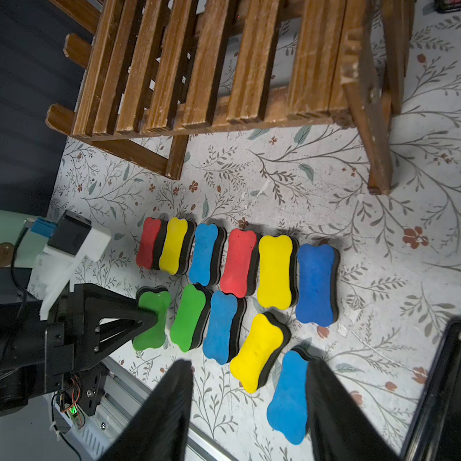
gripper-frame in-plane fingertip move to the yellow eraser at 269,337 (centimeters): 1.6 to the right / 12.3 down
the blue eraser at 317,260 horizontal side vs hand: right
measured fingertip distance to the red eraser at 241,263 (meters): 0.199
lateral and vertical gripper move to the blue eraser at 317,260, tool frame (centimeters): 6.2 to the right / 5.1 down
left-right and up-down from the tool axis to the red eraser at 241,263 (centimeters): 1.4 to the left / 7.9 down
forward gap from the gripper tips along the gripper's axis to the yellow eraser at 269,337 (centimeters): 12.5
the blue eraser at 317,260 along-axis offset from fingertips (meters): 0.147
